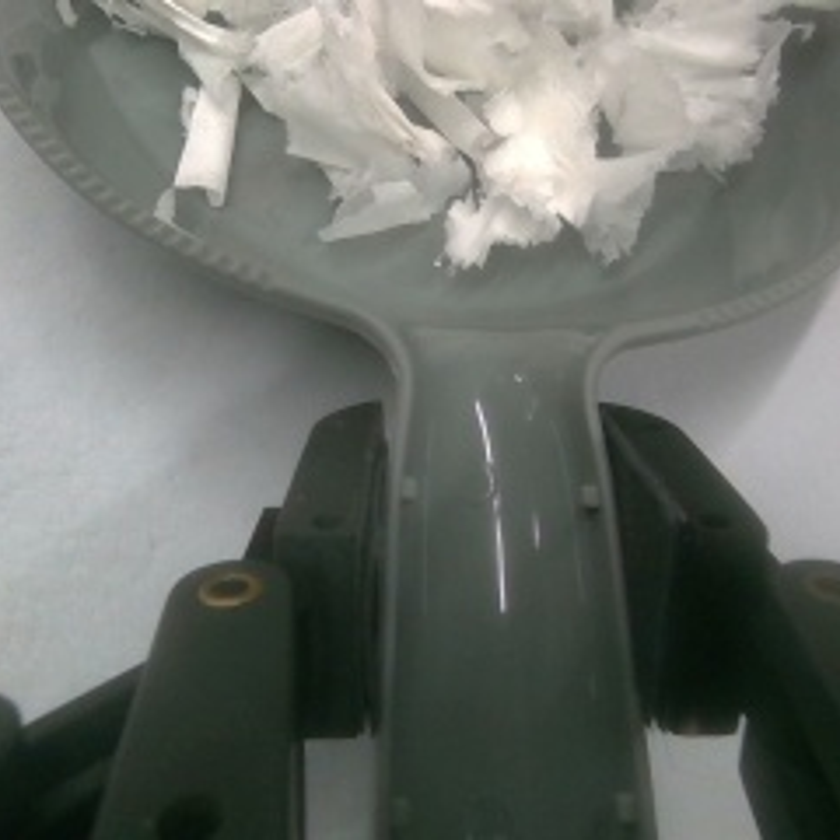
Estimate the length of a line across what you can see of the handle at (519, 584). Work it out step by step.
Actual span ≈ 2.5 cm
Edges: (386, 584), (621, 584)
Span in the image = 621 - 386 = 235 px
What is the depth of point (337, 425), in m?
0.10
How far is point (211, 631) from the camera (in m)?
0.06
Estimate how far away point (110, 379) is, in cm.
12.4
